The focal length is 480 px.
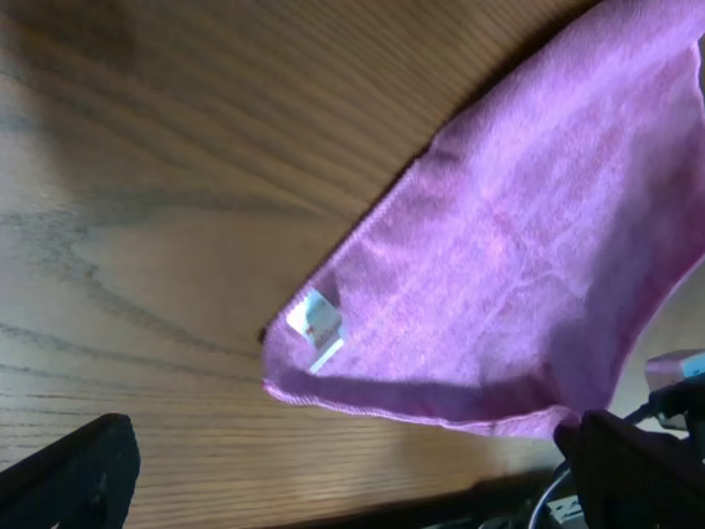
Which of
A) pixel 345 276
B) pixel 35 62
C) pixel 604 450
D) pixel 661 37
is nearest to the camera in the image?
pixel 604 450

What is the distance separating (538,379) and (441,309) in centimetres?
13.6

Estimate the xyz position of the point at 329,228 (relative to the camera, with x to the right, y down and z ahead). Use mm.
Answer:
(-10, -16, 210)

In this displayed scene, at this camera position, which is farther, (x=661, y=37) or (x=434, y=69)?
(x=661, y=37)

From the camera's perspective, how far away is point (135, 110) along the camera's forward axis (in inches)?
5.82

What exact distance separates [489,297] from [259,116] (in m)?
0.18

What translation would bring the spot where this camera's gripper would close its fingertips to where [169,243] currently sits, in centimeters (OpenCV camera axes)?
(-6.5, -4.2, 7.9)

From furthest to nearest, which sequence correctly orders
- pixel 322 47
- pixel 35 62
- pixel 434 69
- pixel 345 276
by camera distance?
pixel 345 276 → pixel 434 69 → pixel 322 47 → pixel 35 62

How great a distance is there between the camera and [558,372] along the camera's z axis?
0.36 meters

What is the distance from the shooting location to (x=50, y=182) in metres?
0.14

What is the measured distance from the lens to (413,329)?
0.27 m

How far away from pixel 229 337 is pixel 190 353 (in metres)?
0.02

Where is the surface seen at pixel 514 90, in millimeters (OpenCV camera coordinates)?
(75, -81, 221)

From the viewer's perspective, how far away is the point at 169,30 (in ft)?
0.47

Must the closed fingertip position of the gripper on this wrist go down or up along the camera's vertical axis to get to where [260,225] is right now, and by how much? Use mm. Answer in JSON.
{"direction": "up", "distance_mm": 49}

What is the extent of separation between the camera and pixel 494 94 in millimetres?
221

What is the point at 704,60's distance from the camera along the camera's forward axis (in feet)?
1.01

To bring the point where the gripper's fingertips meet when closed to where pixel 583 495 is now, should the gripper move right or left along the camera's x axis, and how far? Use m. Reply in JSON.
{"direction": "right", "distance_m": 0.047}

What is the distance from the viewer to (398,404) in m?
0.29

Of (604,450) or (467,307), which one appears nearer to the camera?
(604,450)

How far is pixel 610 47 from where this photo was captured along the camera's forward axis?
234 mm

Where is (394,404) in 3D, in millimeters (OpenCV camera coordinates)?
(25, 85, 288)

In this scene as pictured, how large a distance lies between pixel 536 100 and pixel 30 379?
0.24 meters

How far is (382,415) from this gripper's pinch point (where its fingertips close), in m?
0.20

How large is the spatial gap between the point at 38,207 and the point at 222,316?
8.1 centimetres

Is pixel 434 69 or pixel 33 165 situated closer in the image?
pixel 33 165

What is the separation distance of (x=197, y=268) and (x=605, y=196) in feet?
0.84
